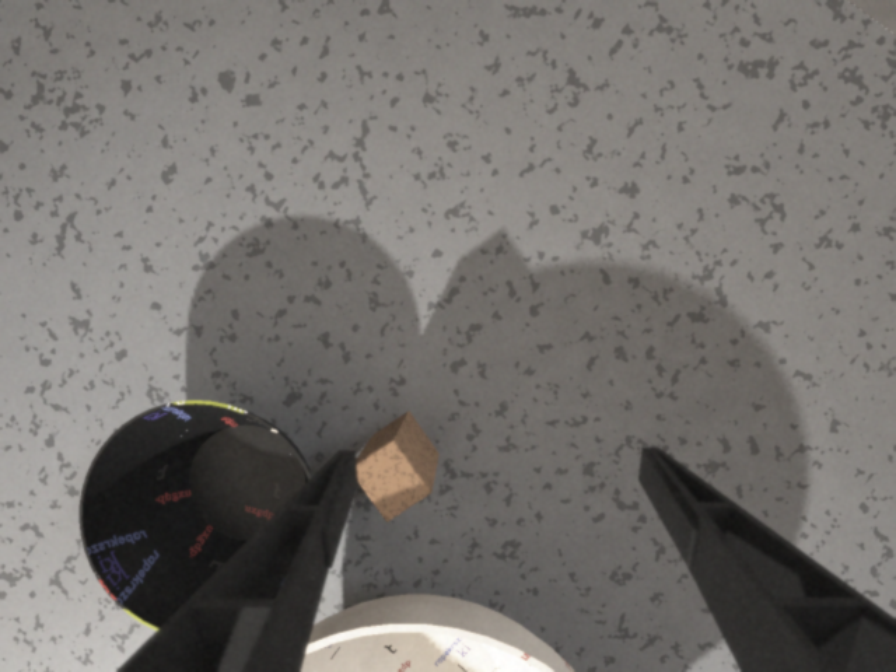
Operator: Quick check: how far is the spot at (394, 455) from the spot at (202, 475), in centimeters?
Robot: 15.5 centimetres.
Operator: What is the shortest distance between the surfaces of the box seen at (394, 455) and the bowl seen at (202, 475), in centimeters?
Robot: 2.2 centimetres.
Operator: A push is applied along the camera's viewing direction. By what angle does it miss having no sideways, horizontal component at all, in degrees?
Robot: 4 degrees.
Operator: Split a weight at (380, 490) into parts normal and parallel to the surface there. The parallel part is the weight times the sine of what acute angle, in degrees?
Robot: 0 degrees.
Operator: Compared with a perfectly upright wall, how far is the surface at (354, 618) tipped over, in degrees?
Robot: 9 degrees.
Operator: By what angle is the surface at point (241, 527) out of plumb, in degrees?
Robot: 90 degrees.
